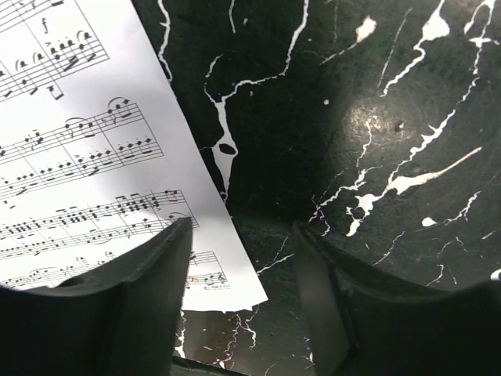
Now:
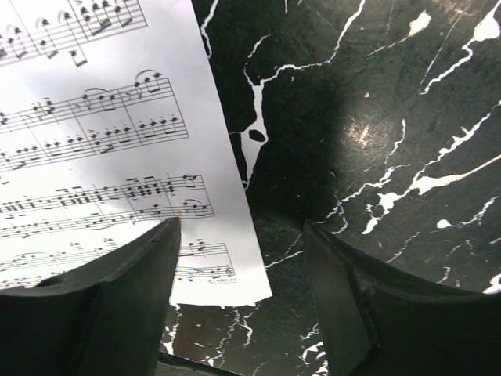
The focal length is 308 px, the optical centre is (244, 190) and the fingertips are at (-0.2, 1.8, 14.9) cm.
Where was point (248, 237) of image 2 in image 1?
[234, 245]
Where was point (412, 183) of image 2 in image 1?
[389, 184]
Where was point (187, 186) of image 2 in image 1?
[170, 200]
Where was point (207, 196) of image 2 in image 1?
[189, 208]
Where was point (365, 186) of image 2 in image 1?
[341, 190]
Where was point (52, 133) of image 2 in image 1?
[44, 160]
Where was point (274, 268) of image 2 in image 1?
[266, 273]
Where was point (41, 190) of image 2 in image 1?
[43, 212]
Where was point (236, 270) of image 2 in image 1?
[227, 277]
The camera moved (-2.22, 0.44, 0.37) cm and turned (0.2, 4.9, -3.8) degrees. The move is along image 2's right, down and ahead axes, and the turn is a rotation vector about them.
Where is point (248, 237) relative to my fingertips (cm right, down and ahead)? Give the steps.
Same point in image 1: (234, 245)
Lens distortion: small
With the camera's turn undone = (234, 245) rotated by (-0.2, -4.9, 3.8) degrees = (204, 245)
Shift in x = 204 − 248 = -44 px
Pixels from centre = 204 − 244 = -40 px
Depth = (focal length × move right − pixels from centre × move ahead) / shift = (308 × (-2.22) − (-40) × 0.37) / (-44) = (-683.76 − (-14.8)) / (-44) = -668.96 / (-44) = 15.2 cm
Right of the camera = (x − centre x) × depth / focal length = (248 − 244) × 15.2 / 308 = 0.2 cm
Down from the camera = (y − centre y) × depth / focal length = (237 − 190) × 15.2 / 308 = 2.3 cm
Offset = (right, down, depth) − fingertips = (0.2, 2.3, 15.2) − (-0.2, 1.8, 14.9) = (0.4, 0.5, 0.3) cm
Is that point where the fingertips would close? yes
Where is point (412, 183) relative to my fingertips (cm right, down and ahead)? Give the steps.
Same point in image 1: (389, 184)
Lens distortion: small
With the camera's turn undone = (389, 184) rotated by (-0.2, -4.9, 3.8) degrees = (358, 194)
Shift in x = 358 − 412 = -54 px
Pixels from centre = 358 − 244 = 114 px
Depth = (focal length × move right − pixels from centre × move ahead) / shift = (308 × (-2.22) − 114 × 0.37) / (-54) = (-683.76 − 42.18) / (-54) = -725.94 / (-54) = 13.4 cm
Right of the camera = (x − centre x) × depth / focal length = (412 − 244) × 13.4 / 308 = 7.3 cm
Down from the camera = (y − centre y) × depth / focal length = (183 − 190) × 13.4 / 308 = -0.3 cm
Offset = (right, down, depth) − fingertips = (7.3, -0.3, 13.4) − (-0.2, 1.8, 14.9) = (7.5, -2.1, -1.5) cm
Is that point where the fingertips would close? no
